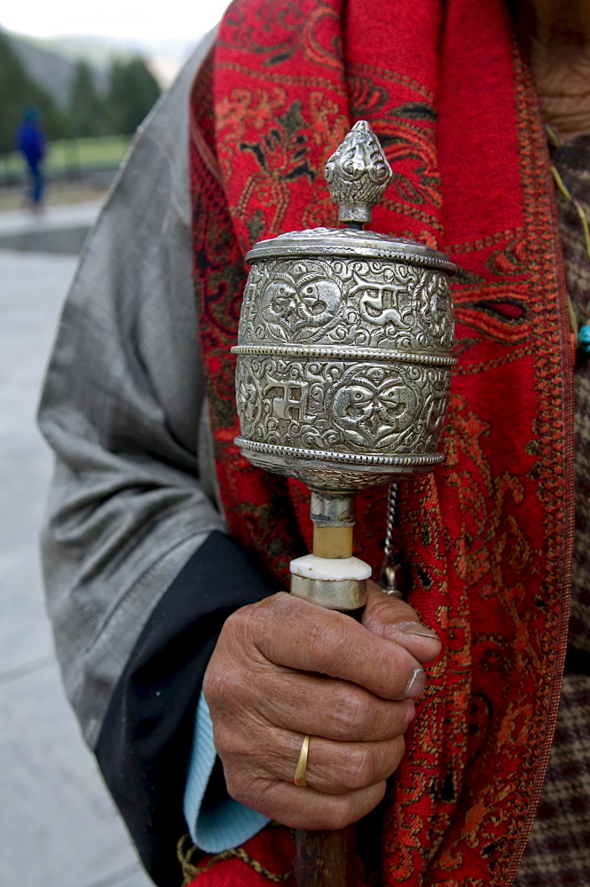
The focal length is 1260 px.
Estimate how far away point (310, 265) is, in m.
0.437
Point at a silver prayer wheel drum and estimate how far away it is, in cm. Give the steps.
Location: (345, 342)
Endpoints: (334, 489), (361, 121)
Span in pixels = √((361 − 334)² + (489 − 121)²) = 369 px
Real span ≈ 12.8 cm
Depth = focal length × real span ÷ span in pixels = 1260 × 12.8 ÷ 369 = 43.7 cm
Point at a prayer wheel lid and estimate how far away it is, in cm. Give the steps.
Location: (349, 247)
Endpoints: (258, 242), (452, 262)
Span in pixels = √((452 − 258)² + (262 − 242)²) = 195 px
Real span ≈ 6.7 cm
Depth = focal length × real span ÷ span in pixels = 1260 × 6.7 ÷ 195 = 43.3 cm
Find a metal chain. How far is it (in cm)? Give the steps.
Location: (389, 546)
Endpoints: (389, 593), (391, 483)
Span in pixels = √((391 − 389)² + (593 − 483)²) = 110 px
Real span ≈ 4.6 cm
Depth = focal length × real span ÷ span in pixels = 1260 × 4.6 ÷ 110 = 52.7 cm
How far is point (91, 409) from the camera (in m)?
0.648
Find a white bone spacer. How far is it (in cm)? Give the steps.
Location: (330, 568)
Endpoints: (289, 566), (371, 570)
Span in pixels = √((371 − 289)² + (570 − 566)²) = 82 px
Real span ≈ 3.1 cm
Depth = focal length × real span ÷ span in pixels = 1260 × 3.1 ÷ 82 = 47.6 cm
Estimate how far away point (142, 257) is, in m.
0.642
